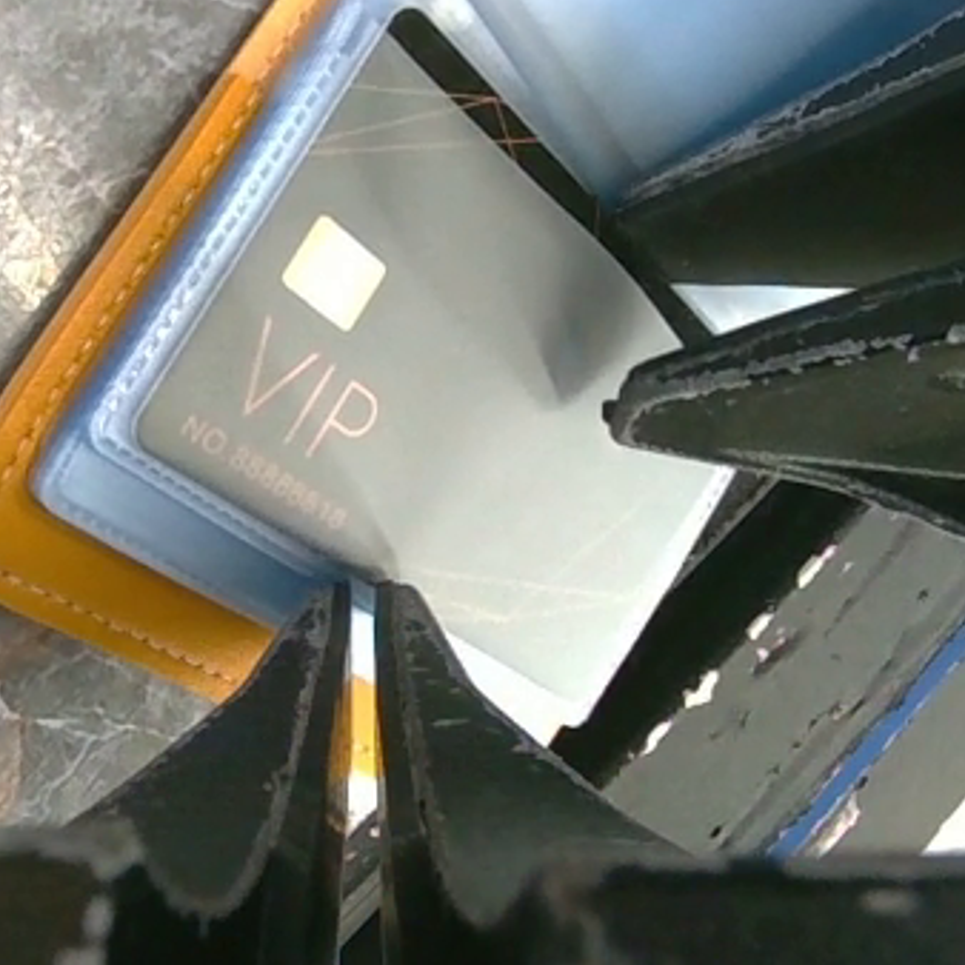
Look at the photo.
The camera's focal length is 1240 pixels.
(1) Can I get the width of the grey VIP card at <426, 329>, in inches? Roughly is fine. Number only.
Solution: 2
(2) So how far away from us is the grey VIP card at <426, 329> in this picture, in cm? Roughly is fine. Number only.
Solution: 14
